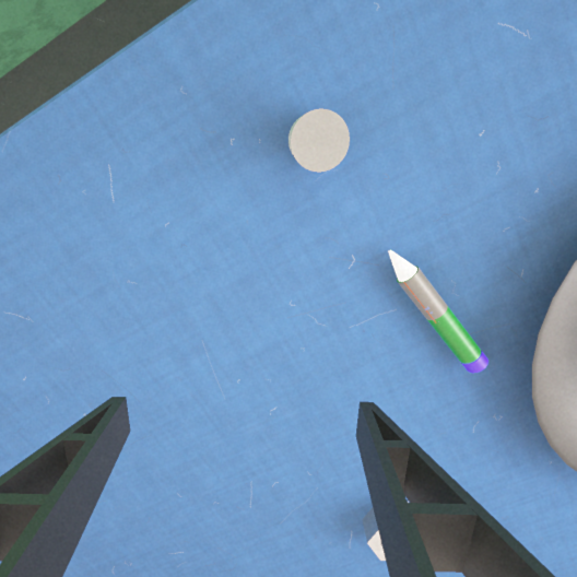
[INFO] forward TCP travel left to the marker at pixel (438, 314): 11 centimetres
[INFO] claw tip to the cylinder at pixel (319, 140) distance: 12 centimetres
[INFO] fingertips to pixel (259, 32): 18 centimetres
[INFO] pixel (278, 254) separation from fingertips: 12 centimetres
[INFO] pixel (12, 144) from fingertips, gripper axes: 13 centimetres left, 8 centimetres up, 12 centimetres forward
